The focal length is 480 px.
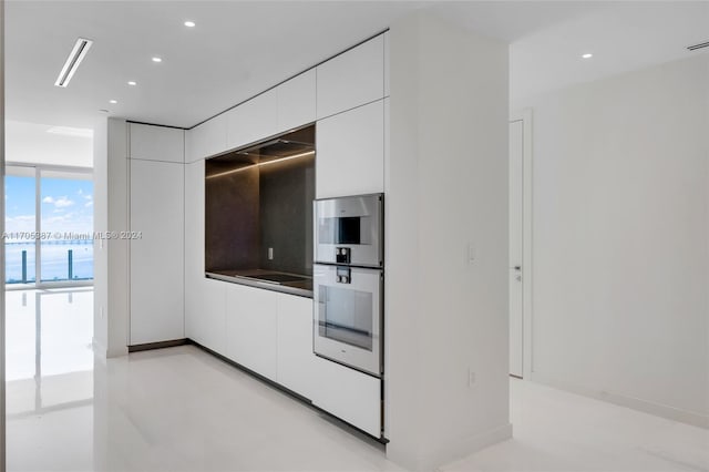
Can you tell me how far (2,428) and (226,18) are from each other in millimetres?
2399

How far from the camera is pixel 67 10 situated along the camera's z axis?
2.72 metres

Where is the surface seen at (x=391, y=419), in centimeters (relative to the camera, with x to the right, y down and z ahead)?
(22, 109, 284)

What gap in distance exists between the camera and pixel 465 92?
2.92m

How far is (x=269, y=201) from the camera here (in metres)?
5.50

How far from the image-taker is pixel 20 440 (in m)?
3.10

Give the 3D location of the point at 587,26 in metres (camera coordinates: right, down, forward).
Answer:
(1.41, -1.27, 2.90)

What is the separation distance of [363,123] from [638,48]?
1951mm

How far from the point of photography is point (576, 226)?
407cm

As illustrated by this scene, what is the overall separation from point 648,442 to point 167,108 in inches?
194

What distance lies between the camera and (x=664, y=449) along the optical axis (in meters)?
3.00

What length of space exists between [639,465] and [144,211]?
5.14 meters

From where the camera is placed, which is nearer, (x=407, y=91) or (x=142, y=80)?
(x=407, y=91)

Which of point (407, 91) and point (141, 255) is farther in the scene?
point (141, 255)

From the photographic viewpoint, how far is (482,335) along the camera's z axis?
302 centimetres

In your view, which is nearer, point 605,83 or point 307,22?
point 307,22

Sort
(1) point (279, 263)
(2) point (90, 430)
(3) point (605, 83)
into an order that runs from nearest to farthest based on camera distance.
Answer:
(2) point (90, 430) < (3) point (605, 83) < (1) point (279, 263)

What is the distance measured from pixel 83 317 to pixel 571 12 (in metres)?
7.90

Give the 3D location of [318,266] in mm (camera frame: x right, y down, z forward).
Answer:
(-262, 222, 3490)

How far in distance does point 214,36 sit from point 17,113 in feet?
10.6

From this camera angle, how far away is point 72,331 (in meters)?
6.59

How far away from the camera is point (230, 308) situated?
15.7 feet

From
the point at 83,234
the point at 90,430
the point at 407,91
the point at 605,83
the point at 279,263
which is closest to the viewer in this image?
the point at 407,91
